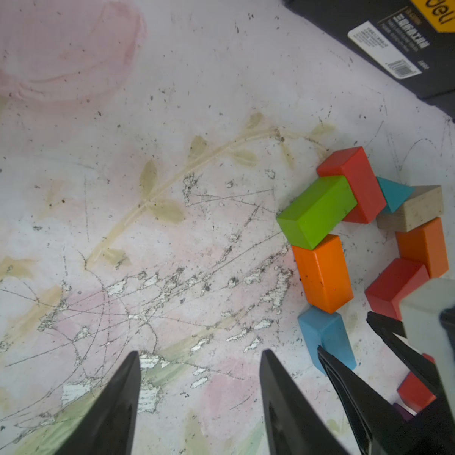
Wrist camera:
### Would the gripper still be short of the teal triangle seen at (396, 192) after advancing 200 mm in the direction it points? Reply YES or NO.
NO

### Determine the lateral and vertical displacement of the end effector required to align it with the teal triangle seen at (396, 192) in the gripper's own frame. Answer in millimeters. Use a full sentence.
In the plane normal to the approach direction, the tool must move to align with the teal triangle seen at (396, 192) by 185 mm right and 3 mm up.

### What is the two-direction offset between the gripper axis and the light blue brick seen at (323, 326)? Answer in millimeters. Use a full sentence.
The sideways and vertical offset from the gripper's axis to the light blue brick seen at (323, 326) is 110 mm right and 94 mm down.

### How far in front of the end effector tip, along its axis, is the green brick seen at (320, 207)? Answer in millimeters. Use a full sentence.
Projected onto the approach axis, the distance from the fingertips to the green brick seen at (320, 207) comes to 131 mm.

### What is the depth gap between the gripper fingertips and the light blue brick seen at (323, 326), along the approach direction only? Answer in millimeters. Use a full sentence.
Ignoring sideways offset, the light blue brick seen at (323, 326) is ahead of the fingertips along the approach axis by 103 mm.

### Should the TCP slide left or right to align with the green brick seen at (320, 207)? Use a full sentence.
With the gripper as reference, the green brick seen at (320, 207) sits to the right.

